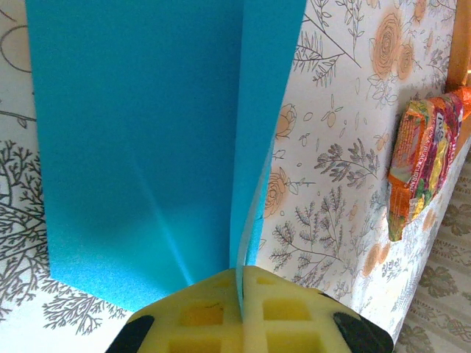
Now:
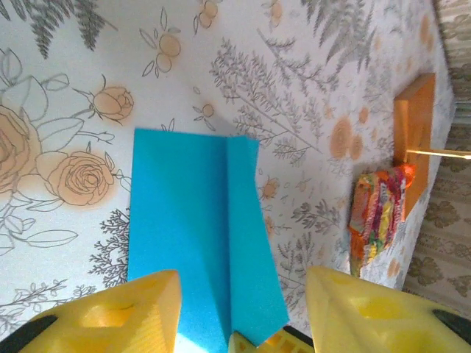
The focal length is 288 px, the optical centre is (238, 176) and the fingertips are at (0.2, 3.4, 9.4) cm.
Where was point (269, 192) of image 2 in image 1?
[281, 128]
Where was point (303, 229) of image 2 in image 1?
[331, 182]
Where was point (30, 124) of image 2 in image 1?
out of view
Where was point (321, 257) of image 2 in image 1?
[352, 217]
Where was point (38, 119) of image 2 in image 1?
out of view
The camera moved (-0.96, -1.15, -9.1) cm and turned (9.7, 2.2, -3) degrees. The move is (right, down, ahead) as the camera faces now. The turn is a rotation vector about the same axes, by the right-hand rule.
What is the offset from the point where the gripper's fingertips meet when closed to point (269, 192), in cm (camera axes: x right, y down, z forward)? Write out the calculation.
Same point in image 1: (281, 128)
Lens distortion: small
With the camera's turn undone = (281, 128) rotated by (-9.7, -2.2, 3) degrees = (270, 179)
Parallax in y = 179 - 192 = -13 px
Pixels from centre = 179 - 176 = 3 px
Depth = (focal length * move down - pixels from centre * move ahead) / parallax = (288 * (-1.15) - 3 * (-9.1)) / (-13) = (-331.2 - (-27.3)) / (-13) = -303.9 / (-13) = 23.4 cm
Right of the camera = (x - centre x) * depth / focal length = (269 - 238) * 23.4 / 288 = 2.5 cm
Down from the camera = (y - centre y) * depth / focal length = (192 - 176) * 23.4 / 288 = 1.3 cm
Offset = (right, down, depth) - fingertips = (2.5, 1.3, 23.4) - (0.2, 3.4, 9.4) = (2.3, -2.1, 14.0) cm
Between the fingers? no
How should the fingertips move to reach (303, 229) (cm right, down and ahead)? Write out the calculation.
Same point in image 1: (331, 182)
Lens distortion: small
With the camera's turn undone = (331, 182) rotated by (-9.7, -2.2, 3) degrees = (319, 236)
Parallax in x = 319 - 303 = 16 px
Pixels from centre = 319 - 238 = 81 px
Depth = (focal length * move right - pixels from centre * move ahead) / parallax = (288 * (-0.96) - 81 * (-9.1)) / 16 = (-276.48 - (-737.1)) / 16 = 460.62 / 16 = 28.8 cm
Right of the camera = (x - centre x) * depth / focal length = (303 - 238) * 28.8 / 288 = 6.5 cm
Down from the camera = (y - centre y) * depth / focal length = (229 - 176) * 28.8 / 288 = 5.3 cm
Offset = (right, down, depth) - fingertips = (6.5, 5.3, 28.8) - (0.2, 3.4, 9.4) = (6.3, 1.9, 19.4) cm
Between the fingers? no
